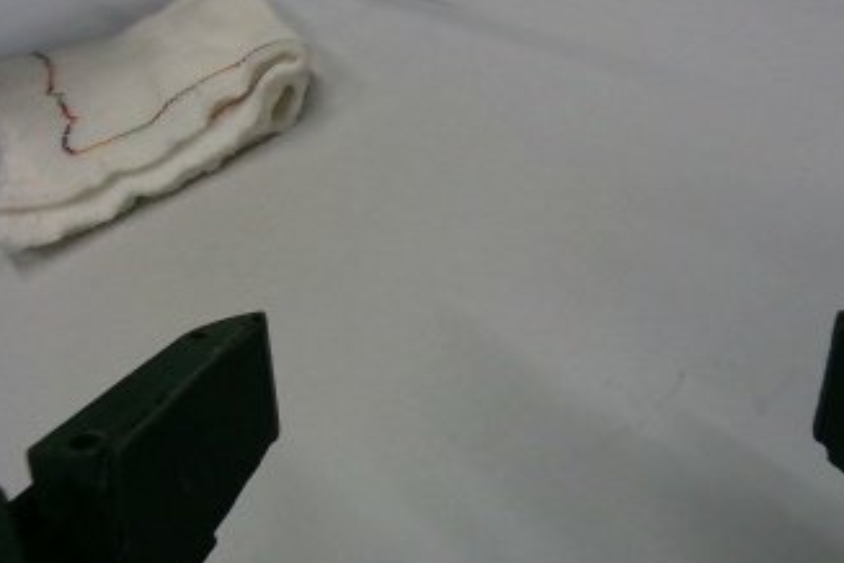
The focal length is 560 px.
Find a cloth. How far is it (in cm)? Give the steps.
Location: (140, 104)
Edge pixels: (1, 160), (306, 48)
Size in the image = sqrt((306 - 1)**2 + (160 - 48)**2) = 325 px
Actual size ~ 14.2 cm
Depth = focal length * actual size / size in the image = 560 * 14.2 / 325 = 24.5 cm
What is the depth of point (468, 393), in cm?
14.6
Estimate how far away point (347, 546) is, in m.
0.13
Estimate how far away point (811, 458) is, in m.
0.12
